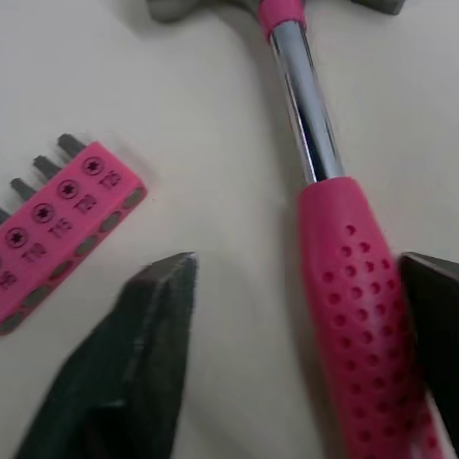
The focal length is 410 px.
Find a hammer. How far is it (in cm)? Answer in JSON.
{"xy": [366, 344], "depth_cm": 8.6}
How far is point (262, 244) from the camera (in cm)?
9.8
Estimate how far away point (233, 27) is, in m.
0.11
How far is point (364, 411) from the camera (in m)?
0.08
